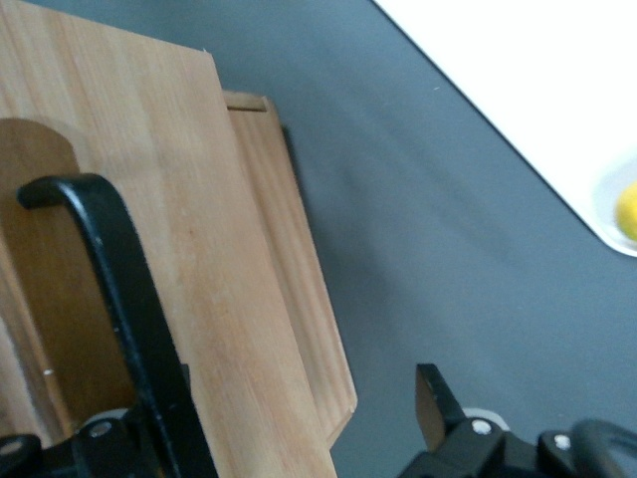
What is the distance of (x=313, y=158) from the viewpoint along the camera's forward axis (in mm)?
386

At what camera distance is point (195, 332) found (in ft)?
0.57

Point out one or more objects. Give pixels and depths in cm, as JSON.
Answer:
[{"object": "handle", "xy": [124, 299], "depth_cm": 10.3}]

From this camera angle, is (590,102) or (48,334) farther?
(590,102)

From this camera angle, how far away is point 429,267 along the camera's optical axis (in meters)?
0.36

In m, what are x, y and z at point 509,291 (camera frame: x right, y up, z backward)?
(0.160, -0.044, -0.328)

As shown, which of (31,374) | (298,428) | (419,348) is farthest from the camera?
(419,348)

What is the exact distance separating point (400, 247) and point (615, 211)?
16.7 centimetres

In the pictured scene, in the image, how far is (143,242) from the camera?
0.529 ft

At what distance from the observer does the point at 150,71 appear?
0.582 feet

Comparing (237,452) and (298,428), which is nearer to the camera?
(237,452)

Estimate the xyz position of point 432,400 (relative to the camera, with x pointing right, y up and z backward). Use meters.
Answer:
(0.032, -0.047, -0.110)

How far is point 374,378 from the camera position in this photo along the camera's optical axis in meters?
0.42

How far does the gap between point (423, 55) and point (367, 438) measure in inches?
15.91

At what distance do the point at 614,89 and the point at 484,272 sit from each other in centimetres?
16.2

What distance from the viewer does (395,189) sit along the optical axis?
0.35 meters

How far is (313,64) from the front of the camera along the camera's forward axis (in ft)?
1.19

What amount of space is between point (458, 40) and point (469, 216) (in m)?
0.14
